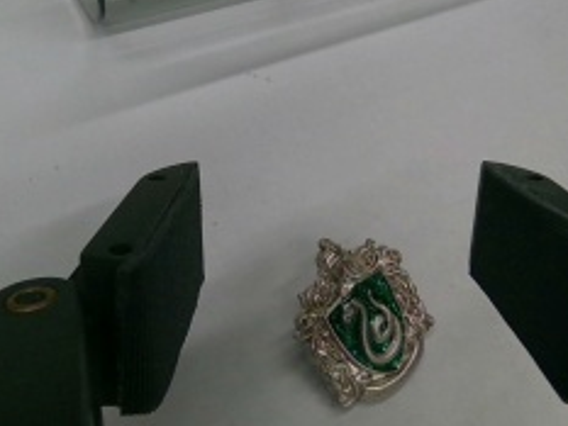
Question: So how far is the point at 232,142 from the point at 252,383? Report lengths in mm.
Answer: 63 mm

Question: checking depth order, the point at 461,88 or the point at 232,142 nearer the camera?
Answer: the point at 232,142

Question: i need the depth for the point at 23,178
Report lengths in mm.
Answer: 127 mm

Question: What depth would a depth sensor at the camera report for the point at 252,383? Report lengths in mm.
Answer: 122 mm

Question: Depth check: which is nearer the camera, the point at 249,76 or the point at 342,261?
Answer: the point at 342,261

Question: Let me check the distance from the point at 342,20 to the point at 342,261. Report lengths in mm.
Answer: 91 mm

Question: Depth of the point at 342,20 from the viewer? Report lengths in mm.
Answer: 173 mm

